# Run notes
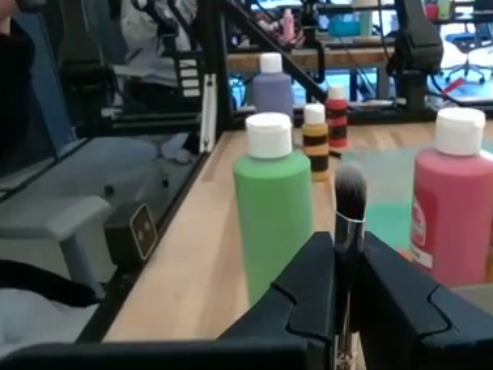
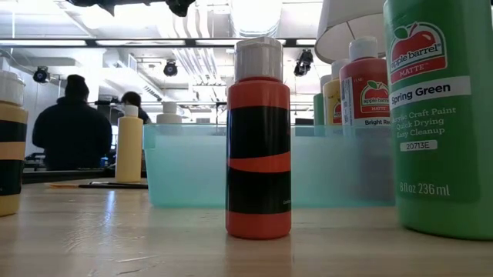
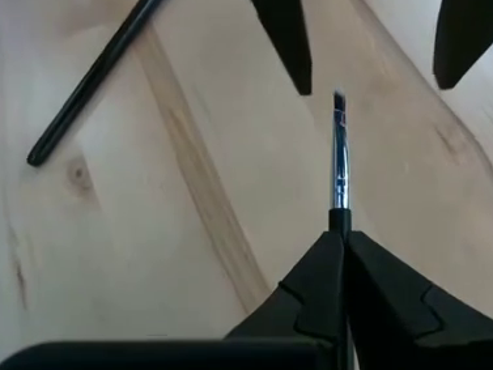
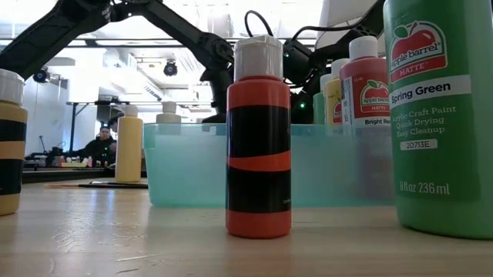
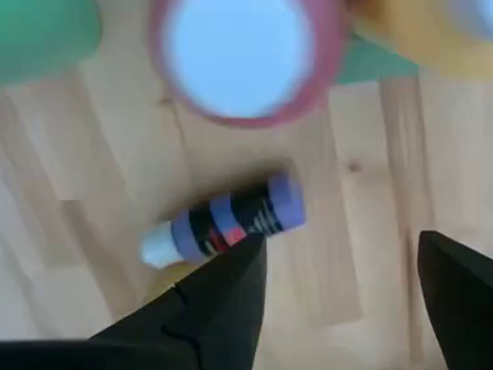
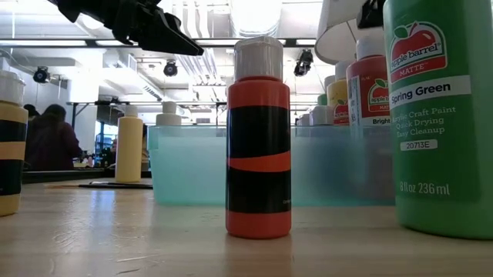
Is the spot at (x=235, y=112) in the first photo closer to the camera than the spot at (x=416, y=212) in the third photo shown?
Nope
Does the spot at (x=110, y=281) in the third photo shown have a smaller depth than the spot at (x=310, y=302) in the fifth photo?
Yep
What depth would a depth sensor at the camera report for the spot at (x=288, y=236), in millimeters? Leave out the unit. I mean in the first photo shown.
270
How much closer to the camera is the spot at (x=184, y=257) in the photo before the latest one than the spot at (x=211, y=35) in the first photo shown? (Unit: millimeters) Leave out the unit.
475
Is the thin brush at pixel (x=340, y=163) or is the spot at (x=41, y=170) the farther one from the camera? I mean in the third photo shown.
spot at (x=41, y=170)
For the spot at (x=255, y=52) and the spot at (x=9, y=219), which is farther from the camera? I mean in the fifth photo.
spot at (x=9, y=219)
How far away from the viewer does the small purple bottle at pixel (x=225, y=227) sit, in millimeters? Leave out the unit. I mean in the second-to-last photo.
258
